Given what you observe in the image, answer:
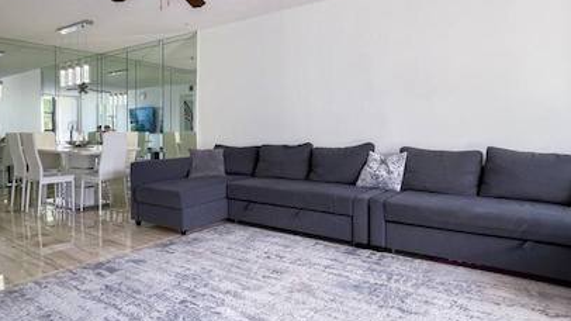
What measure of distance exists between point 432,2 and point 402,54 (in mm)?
545

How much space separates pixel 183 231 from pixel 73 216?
1709mm

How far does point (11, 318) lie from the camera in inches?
80.7

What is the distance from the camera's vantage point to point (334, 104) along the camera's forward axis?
15.2 feet

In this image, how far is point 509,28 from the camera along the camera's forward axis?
12.1 feet

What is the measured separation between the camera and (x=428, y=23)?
13.3ft

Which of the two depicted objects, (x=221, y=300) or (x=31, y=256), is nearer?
(x=221, y=300)

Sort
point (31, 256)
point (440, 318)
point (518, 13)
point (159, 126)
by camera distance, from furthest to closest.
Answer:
point (159, 126), point (518, 13), point (31, 256), point (440, 318)

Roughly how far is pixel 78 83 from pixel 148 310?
4606 mm

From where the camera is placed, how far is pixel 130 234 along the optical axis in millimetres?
3817

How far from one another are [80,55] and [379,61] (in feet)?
19.9

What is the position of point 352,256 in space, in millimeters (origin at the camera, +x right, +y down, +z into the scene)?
(537, 792, 3284)

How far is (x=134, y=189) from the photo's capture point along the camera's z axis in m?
4.11

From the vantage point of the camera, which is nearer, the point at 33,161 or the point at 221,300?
the point at 221,300

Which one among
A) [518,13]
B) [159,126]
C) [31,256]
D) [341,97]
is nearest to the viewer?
[31,256]

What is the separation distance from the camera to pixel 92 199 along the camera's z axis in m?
5.13

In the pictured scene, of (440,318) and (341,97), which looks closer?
(440,318)

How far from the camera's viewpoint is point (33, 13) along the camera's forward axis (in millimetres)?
4929

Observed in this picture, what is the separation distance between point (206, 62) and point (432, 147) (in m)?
3.47

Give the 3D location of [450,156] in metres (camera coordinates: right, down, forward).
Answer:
(1.49, -0.03, 3.72)

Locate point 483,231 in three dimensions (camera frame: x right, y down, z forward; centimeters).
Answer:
(141, 51, 295)

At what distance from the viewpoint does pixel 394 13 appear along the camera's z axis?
166 inches

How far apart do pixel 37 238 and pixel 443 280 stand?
11.6 feet
